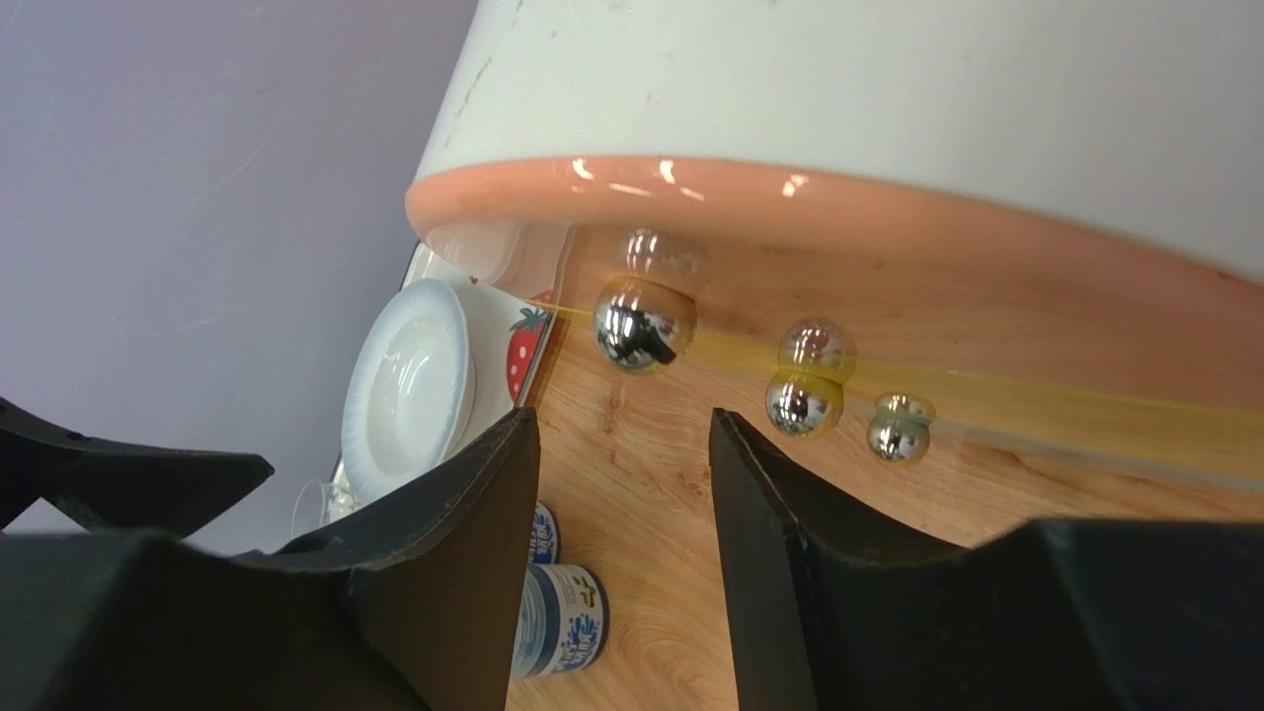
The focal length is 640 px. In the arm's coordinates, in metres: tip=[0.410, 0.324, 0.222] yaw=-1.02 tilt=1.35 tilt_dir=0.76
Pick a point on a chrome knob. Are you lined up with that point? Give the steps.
Chrome knob: pixel (643, 323)
Going straight down, the gripper lands at: (924, 515)
Offset right in the image ≈ 0.021 m, after correcting for the viewing angle (in raw pixels, the point is left of the landing spot)
Offset up in the image ≈ 0.014 m
Image right, in the arm's axes = (cos(yaw), sin(yaw)) = (cos(-1.02), sin(-1.02)) = (0.523, -0.852)
Image up, in the arm's axes = (-sin(yaw), cos(yaw)) = (0.852, 0.523)
Move = offset right × image right + offset up × image up = 0.021 × (0.523, -0.852) + 0.014 × (0.852, 0.523) = (0.023, -0.011) m
Target = tip + move = (0.410, 0.324) + (0.023, -0.011) = (0.433, 0.313) m
Length of the move = √(0.023² + (-0.011)²) = 0.025 m
Lined up (within 0.02 m)? 0.025 ≥ 0.02, so no
